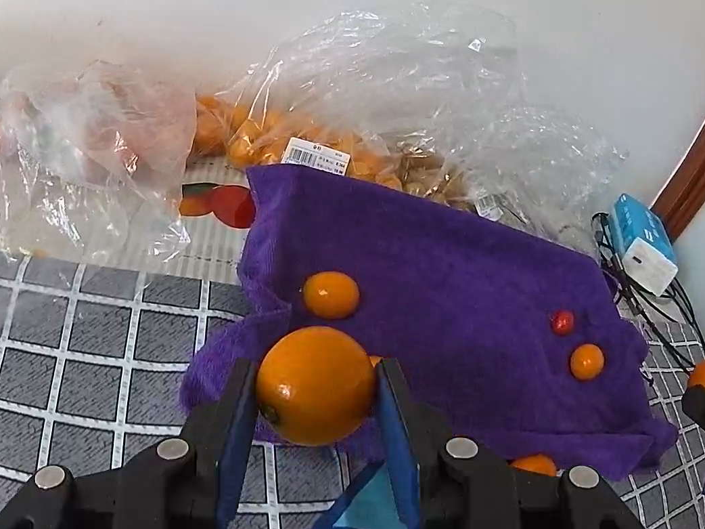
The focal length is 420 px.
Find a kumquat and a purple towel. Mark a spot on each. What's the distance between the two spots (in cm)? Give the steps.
Kumquat: at (331, 294), depth: about 26.1 cm
Purple towel: at (444, 267), depth: about 34.4 cm
Offset in the image plane: about 10.2 cm
Depth offset = 34.4 - 26.1 = 8.3 cm
Total distance = sqrt(offset in the image plane^2 + depth offset^2) = sqrt(10.2^2 + 8.3^2) = 13.2 cm
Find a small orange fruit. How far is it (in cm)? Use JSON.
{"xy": [587, 361], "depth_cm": 28.4}
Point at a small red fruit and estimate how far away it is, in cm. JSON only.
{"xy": [563, 322], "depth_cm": 31.5}
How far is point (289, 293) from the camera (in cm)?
26.0
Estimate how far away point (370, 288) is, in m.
0.306
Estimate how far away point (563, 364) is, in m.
0.301
